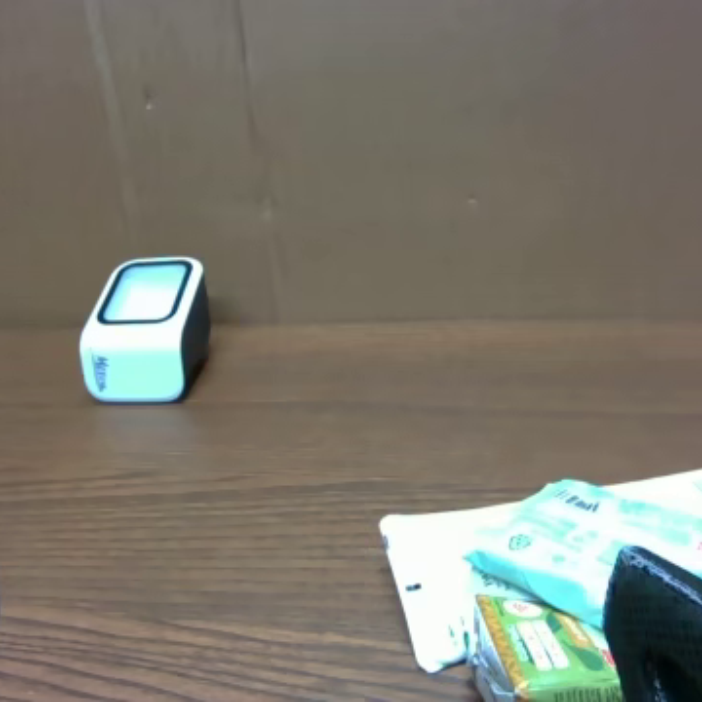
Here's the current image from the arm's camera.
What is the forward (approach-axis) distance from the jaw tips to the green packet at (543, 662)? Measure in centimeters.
8.6
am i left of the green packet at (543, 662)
yes
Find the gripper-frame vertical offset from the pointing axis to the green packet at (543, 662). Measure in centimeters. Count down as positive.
12.3
